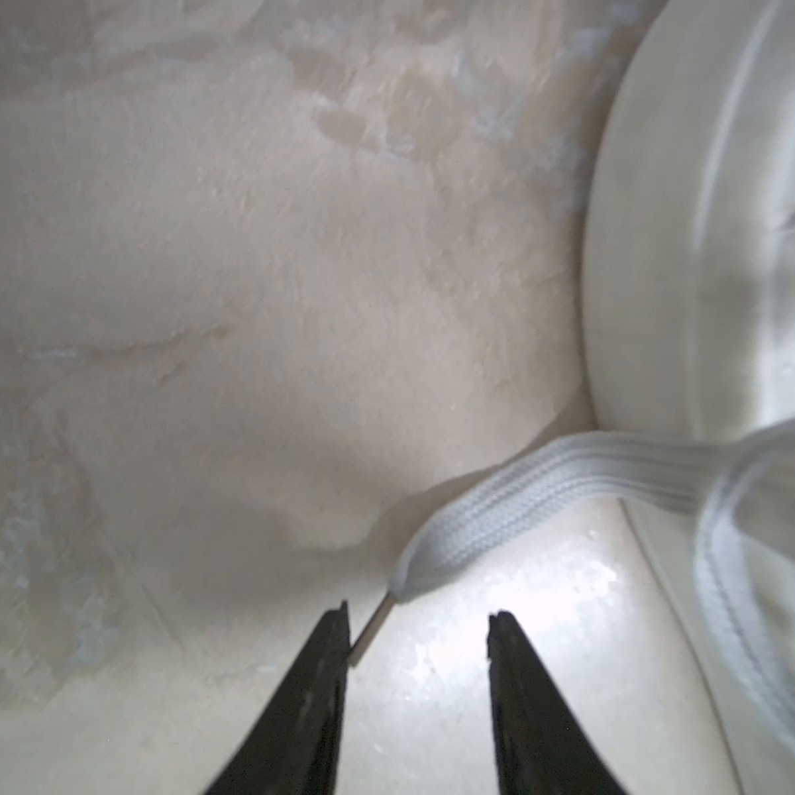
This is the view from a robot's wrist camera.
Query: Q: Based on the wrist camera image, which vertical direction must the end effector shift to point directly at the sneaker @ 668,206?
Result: up
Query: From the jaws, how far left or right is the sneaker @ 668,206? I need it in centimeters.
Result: right: 4.8
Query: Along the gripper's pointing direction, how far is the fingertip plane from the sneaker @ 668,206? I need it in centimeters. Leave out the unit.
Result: 2.7
